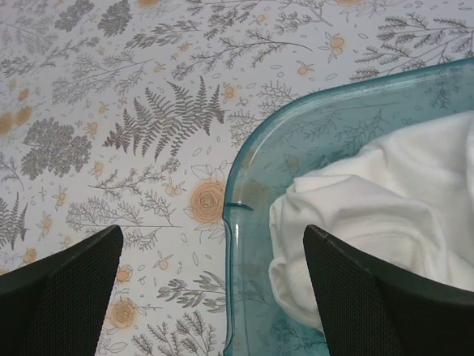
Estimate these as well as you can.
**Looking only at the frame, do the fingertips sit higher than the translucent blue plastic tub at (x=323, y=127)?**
No

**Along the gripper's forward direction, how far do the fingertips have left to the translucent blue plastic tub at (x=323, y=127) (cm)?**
About 15.4 cm

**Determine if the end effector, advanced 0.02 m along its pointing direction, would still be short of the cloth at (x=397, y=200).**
Yes

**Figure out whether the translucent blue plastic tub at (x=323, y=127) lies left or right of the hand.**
Right

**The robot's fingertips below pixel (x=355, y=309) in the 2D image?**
No

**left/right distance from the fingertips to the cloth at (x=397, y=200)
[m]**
0.114 m to the right

